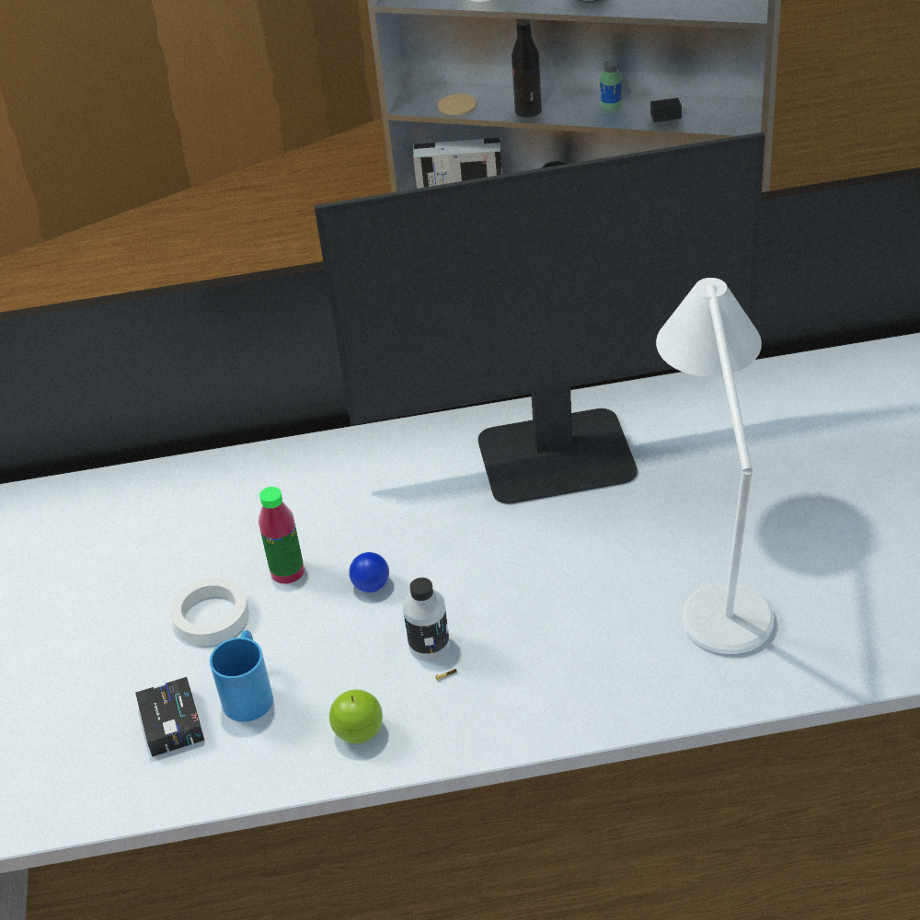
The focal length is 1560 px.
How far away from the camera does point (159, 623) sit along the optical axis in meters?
2.192

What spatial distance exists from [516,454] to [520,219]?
1.414ft

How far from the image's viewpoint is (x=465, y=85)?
360.4 cm

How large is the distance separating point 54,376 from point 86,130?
196.5cm

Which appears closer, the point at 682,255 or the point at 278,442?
the point at 682,255

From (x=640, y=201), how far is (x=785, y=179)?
2213 mm

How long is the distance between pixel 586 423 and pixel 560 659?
46.7cm

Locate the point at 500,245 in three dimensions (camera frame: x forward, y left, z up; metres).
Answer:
(2.102, -0.055, 0.289)

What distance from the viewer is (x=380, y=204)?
202.8 centimetres

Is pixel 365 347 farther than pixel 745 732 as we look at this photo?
Yes

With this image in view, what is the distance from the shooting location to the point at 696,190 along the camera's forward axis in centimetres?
210.0

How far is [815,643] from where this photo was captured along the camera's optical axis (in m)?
2.071

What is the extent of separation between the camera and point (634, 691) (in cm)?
203.6

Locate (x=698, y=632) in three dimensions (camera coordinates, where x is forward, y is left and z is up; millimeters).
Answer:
(2077, -317, -229)

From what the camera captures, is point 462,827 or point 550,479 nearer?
point 550,479

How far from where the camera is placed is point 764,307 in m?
2.474

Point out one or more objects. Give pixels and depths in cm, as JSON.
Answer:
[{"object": "ball", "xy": [369, 571], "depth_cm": 216.5}, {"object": "bottle", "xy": [426, 621], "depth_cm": 204.8}]

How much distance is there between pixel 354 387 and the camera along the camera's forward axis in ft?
7.281
